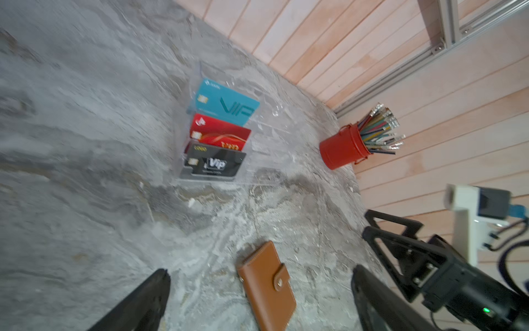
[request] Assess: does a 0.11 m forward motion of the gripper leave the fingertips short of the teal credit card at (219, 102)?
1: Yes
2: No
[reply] 1
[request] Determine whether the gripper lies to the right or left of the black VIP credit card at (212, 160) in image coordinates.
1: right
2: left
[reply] 1
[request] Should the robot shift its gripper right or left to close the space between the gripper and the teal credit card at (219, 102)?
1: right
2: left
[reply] 2
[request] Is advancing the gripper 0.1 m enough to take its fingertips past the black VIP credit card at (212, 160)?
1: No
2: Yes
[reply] 1
